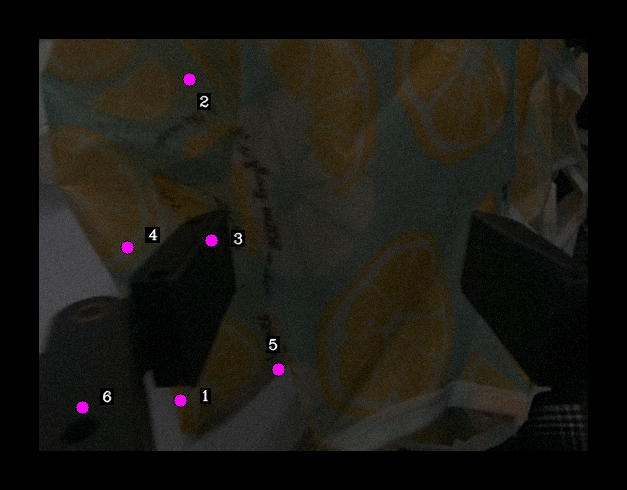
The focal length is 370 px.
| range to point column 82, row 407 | 5 cm. |
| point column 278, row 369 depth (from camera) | 16 cm. |
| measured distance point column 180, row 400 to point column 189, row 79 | 11 cm. |
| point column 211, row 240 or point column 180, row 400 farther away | Point column 180, row 400. |
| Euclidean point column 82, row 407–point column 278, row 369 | 11 cm. |
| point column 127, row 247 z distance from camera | 13 cm. |
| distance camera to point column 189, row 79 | 13 cm. |
